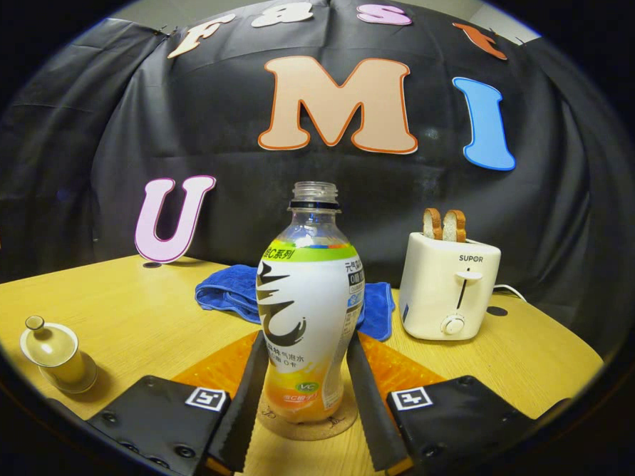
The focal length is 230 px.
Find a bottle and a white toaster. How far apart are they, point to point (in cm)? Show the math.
Bottle: pixel (308, 271), depth ≈ 10.9 cm
White toaster: pixel (450, 268), depth ≈ 27.0 cm
Difference in the image plane ≈ 19.9 cm
Depth difference = 27.0 - 10.9 = 16.1 cm
Total distance = √(difference in the image plane² + depth difference²) = √(19.9² + 16.1²) = 25.6 cm
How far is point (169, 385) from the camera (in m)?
0.061
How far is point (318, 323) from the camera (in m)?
0.108
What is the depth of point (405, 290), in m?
0.393
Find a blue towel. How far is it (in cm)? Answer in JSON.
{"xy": [226, 292], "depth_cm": 38.8}
